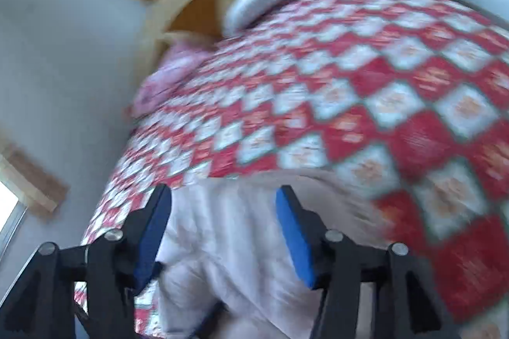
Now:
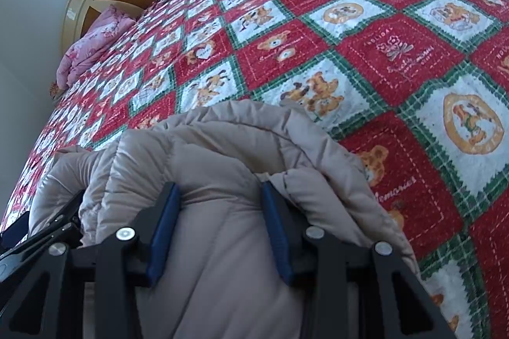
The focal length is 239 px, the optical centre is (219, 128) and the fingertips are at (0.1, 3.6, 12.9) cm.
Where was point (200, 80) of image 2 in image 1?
[297, 148]
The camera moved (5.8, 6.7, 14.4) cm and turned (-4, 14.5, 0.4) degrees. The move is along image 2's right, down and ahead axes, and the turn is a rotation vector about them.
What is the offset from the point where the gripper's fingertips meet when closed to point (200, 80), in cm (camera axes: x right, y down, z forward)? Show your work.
Match in image 1: (297, 148)
Lens distortion: small
With the camera's turn undone = (297, 148) rotated by (4, -14.5, -0.4) degrees = (234, 130)
Disparity in y = 130 - 80 = 50 px
Pixels from centre = 130 - 128 = 2 px
Depth = (focal length * move down - pixels from centre * move ahead) / disparity = (239 * 6.7 - 2 * 14.4) / 50 = (1601.3 - 28.8) / 50 = 1572.5 / 50 = 31.4 cm
Right of the camera = (x - centre x) * depth / focal length = (200 - 219) * 31.4 / 239 = -2.5 cm
Down from the camera = (y - centre y) * depth / focal length = (80 - 128) * 31.4 / 239 = -6.3 cm
Offset = (right, down, depth) - fingertips = (-2.5, -6.3, 31.4) - (0.1, 3.6, 12.9) = (-2.6, -9.9, 18.5) cm
Between the fingers? no
